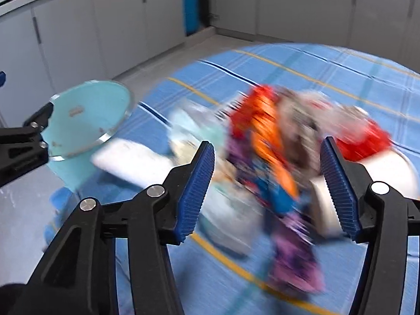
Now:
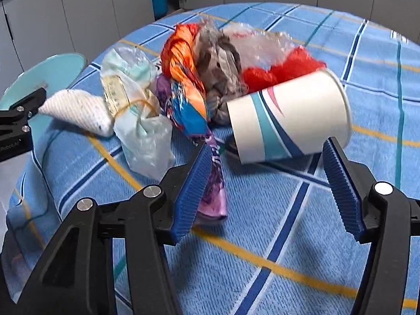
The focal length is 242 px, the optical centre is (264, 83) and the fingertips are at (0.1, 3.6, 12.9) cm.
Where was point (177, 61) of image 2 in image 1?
[264, 139]
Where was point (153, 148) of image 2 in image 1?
[246, 230]
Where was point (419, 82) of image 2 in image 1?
out of view
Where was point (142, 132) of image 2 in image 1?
[231, 212]
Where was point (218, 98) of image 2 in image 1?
[298, 172]
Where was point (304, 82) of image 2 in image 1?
[377, 159]
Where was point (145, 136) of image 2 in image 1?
[235, 216]
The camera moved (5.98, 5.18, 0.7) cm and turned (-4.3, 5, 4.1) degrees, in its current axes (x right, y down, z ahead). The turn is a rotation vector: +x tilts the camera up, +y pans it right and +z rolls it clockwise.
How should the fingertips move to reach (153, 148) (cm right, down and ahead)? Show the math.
Same point in image 1: (246, 230)
Lens distortion: too large to triangulate
Estimated depth ≈ 15.4 cm
Right of the camera ≈ -7.8 cm
Down from the camera ≈ 4.6 cm
Offset = (right, down, depth) - fingertips = (-7.8, 4.6, 15.4) - (0.1, 3.6, 12.9) = (-7.9, 1.0, 2.5) cm
Between the fingers? no
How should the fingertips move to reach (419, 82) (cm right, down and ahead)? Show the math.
Same point in image 1: out of view, so can't triangulate
Estimated depth ≈ 28.7 cm
Right of the camera ≈ 21.6 cm
Down from the camera ≈ -0.1 cm
Offset = (right, down, depth) - fingertips = (21.6, -0.1, 28.7) - (0.1, 3.6, 12.9) = (21.5, -3.7, 15.8) cm
Between the fingers? no
